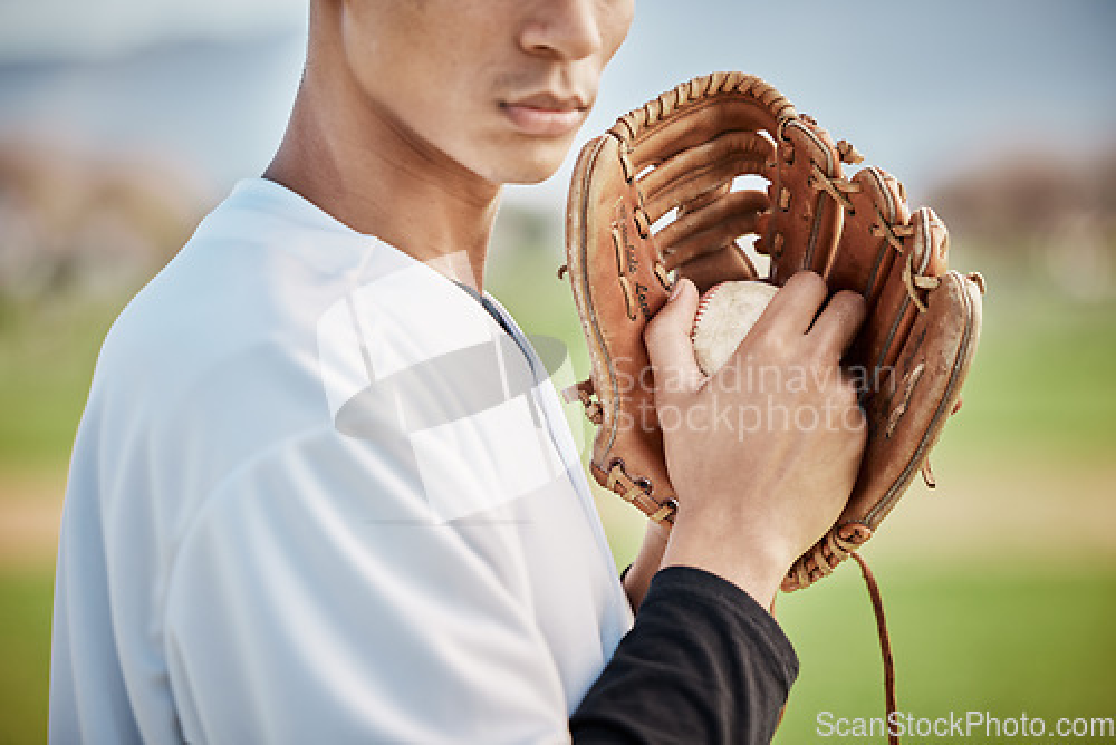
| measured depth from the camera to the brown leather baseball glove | 92.8 cm |
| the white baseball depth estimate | 86.8 cm |
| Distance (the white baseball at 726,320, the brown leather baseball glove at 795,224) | 10.3 cm |
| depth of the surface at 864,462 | 83.1 cm |
